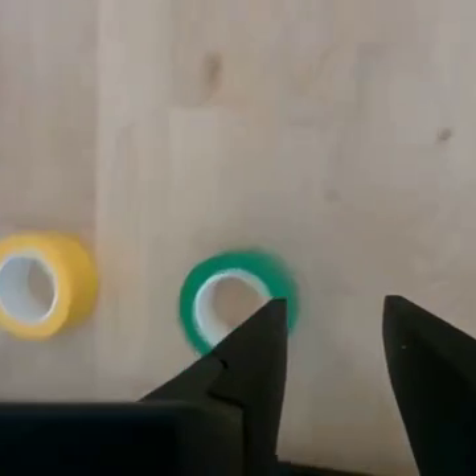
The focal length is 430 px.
> The green tape roll on the left side of the tool? Write 1 for yes and 0 for no.
1
> Estimate how much forward motion is left before the fingertips draw even with the yellow tape. No need to be exact.
roughly 121 mm
> Report the horizontal and vertical correction that brings the gripper in line with the yellow tape. No need to be exact.
left by 165 mm, down by 73 mm
